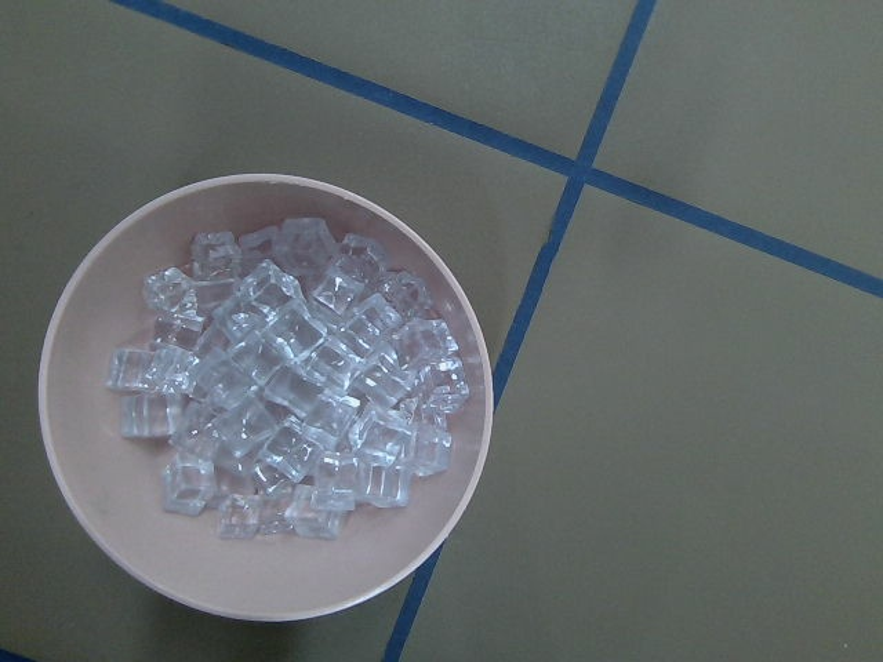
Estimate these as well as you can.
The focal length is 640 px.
Input: For a two-finger grasp, how wide is the pink bowl (m)?
Output: 0.202
Input: Set the gripper width for the ice at pixel [148, 414]: how wide is it (m)?
Output: 0.029
Input: What's the z-distance of the pink bowl from the camera (m)?
Output: 0.322
Input: Let me know the depth of the ice at pixel [148, 414]. Give it in m.
Output: 0.329
